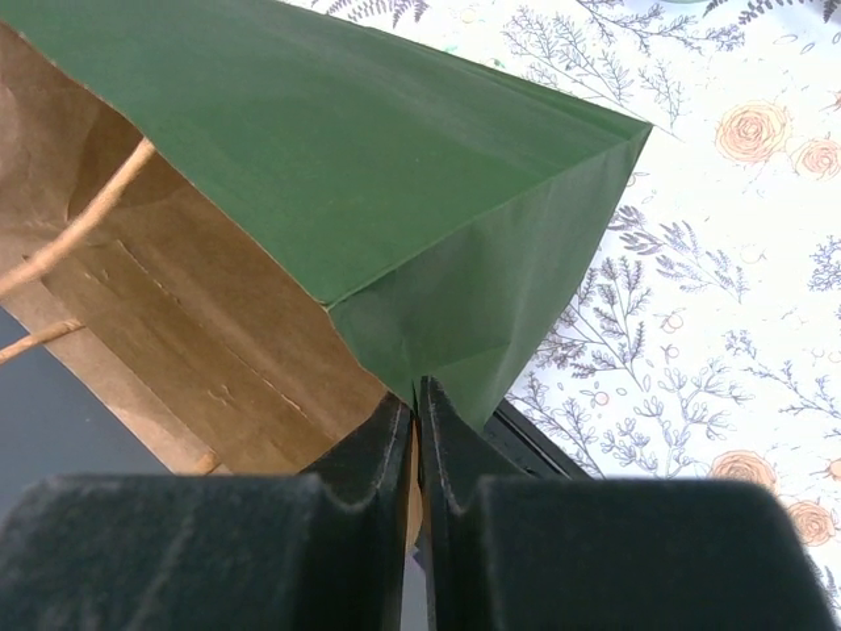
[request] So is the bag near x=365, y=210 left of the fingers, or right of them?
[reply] left
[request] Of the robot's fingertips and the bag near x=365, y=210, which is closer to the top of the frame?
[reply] the bag near x=365, y=210
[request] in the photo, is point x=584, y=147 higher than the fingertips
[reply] yes
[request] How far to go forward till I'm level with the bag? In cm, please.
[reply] about 2.3 centimetres
